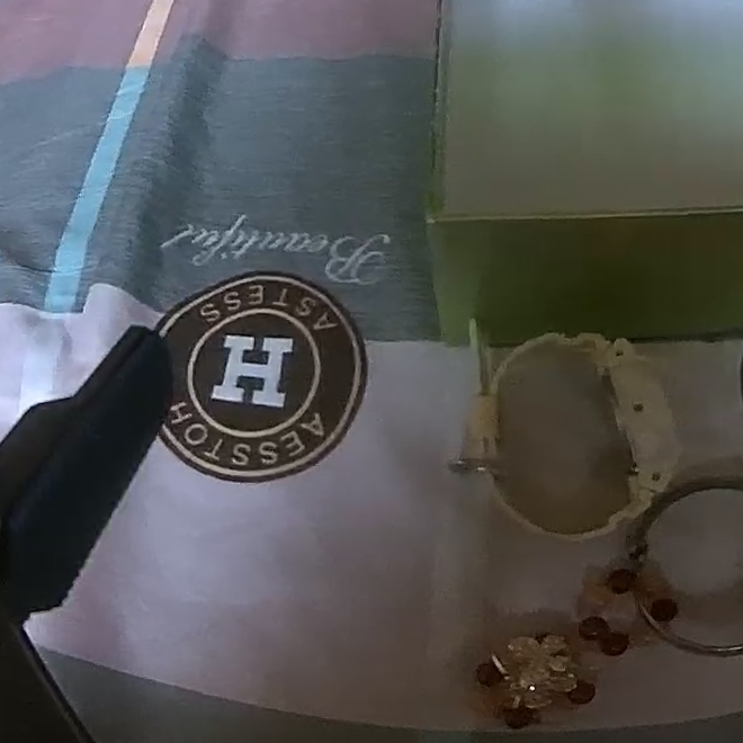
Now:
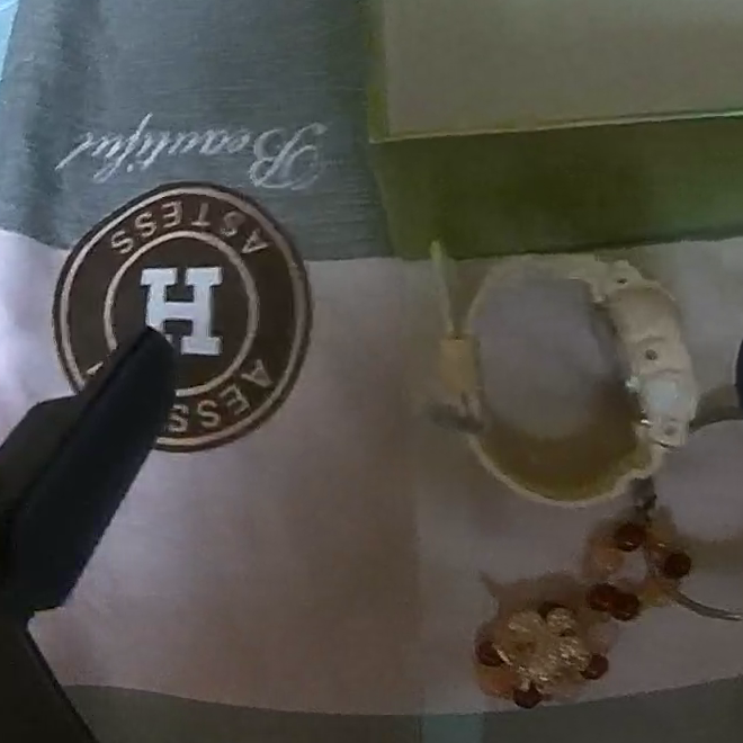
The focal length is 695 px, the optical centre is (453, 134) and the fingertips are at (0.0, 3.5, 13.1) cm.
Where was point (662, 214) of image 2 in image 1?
[668, 315]
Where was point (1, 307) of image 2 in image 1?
[101, 345]
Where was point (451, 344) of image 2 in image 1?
[478, 399]
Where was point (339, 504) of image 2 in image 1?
[371, 535]
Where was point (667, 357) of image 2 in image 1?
[653, 412]
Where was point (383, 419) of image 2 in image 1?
[418, 468]
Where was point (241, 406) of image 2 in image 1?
[297, 449]
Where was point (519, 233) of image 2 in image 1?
[545, 324]
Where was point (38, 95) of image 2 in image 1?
[150, 186]
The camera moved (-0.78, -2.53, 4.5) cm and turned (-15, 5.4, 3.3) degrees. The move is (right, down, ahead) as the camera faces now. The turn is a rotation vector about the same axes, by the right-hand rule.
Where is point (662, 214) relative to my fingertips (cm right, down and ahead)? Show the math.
In image 1: (668, 315)
Lens distortion: large, but it has little effect on this depth
Corrected for the turn = (668, 315) rotated by (15, -5.4, -3.3) degrees = (597, 117)
Parallax in y = 117 - 214 = -97 px
Pixels from centre = 117 - 134 = -17 px
Depth = (focal length * move down - pixels from centre * move ahead) / parallax = (695 * (-2.53) - (-17) * 4.5) / (-97) = (-1758.35 - (-76.5)) / (-97) = -1681.85 / (-97) = 17.3 cm
Right of the camera: about 5.4 cm
Down from the camera: about 2.1 cm
Offset = (right, down, depth) - fingertips = (5.4, 2.1, 17.3) - (0.0, 3.5, 13.1) = (5.4, -1.4, 4.2) cm
If I closed now, would that point be between the fingertips? no
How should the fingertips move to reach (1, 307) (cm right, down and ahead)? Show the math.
In image 1: (101, 345)
Lens distortion: large, but it has little effect on this depth
Corrected for the turn = (101, 345) rotated by (15, -5.4, -3.3) degrees = (42, 184)
Parallax in y = 184 - 307 = -123 px
Pixels from centre = 184 - 134 = 50 px
Depth = (focal length * move down - pixels from centre * move ahead) / parallax = (695 * (-2.53) - 50 * 4.5) / (-123) = (-1758.35 - 225) / (-123) = -1983.35 / (-123) = 16.1 cm
Right of the camera: about -12.8 cm
Down from the camera: about 4.9 cm
Offset = (right, down, depth) - fingertips = (-12.8, 4.9, 16.1) - (0.0, 3.5, 13.1) = (-12.8, 1.4, 3.0) cm
If I closed now, would that point be between the fingertips? no
